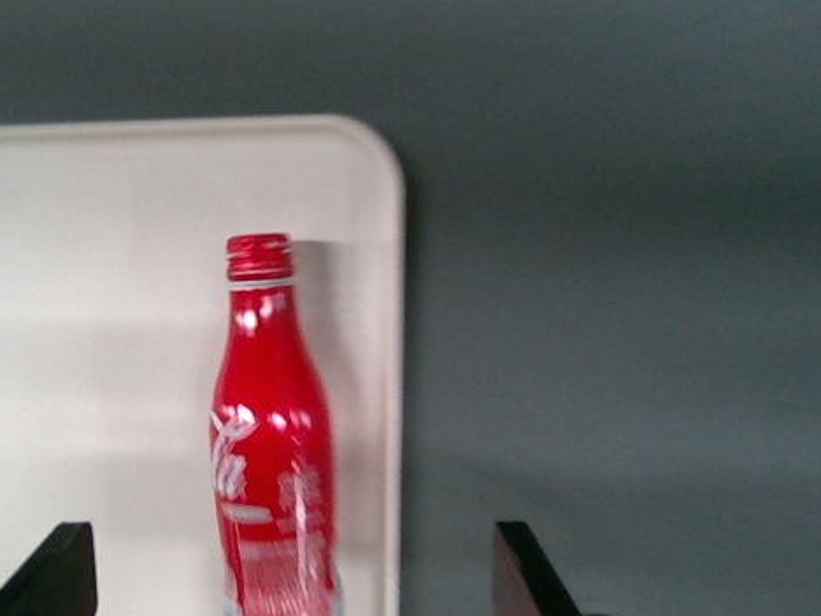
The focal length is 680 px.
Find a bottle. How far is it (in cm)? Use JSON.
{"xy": [272, 443], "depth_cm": 28.1}
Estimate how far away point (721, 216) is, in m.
0.292
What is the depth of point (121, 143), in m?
0.339
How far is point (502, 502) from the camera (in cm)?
31.3
